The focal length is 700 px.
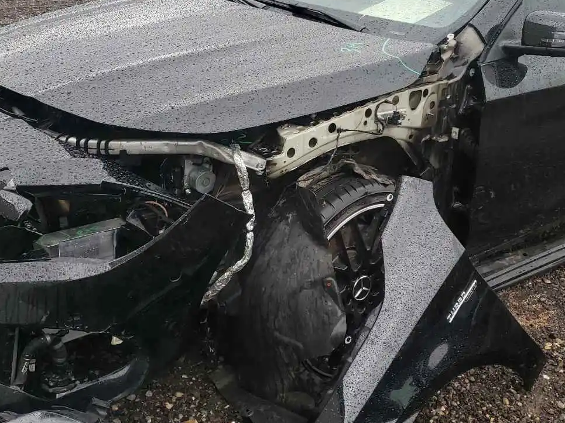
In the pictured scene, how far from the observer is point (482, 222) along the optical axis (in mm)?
2773

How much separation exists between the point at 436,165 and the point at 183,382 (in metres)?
1.22

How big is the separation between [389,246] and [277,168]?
417mm

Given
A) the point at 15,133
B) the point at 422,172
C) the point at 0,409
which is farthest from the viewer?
the point at 422,172

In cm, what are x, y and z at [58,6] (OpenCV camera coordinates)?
(-260, -240, 827)

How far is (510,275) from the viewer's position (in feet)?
9.68

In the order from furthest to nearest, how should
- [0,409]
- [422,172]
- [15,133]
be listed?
[422,172], [15,133], [0,409]

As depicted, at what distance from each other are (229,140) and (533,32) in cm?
125

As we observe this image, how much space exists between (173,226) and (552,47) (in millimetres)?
1553

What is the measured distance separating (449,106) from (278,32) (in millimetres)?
705

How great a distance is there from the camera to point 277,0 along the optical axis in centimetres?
309

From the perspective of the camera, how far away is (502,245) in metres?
2.96

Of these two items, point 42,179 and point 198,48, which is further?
point 198,48

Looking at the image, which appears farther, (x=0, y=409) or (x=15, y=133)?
(x=15, y=133)

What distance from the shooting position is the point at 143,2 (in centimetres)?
331

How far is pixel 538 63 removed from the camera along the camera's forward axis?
269cm

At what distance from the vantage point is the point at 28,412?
6.03 feet

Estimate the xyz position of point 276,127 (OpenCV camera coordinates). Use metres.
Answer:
(-0.02, -0.25, 2.13)

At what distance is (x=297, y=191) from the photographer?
2161mm

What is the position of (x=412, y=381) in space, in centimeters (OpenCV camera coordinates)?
(38, 49, 206)

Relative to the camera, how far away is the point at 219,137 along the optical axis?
2037 millimetres

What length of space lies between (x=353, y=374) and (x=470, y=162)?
40.6 inches
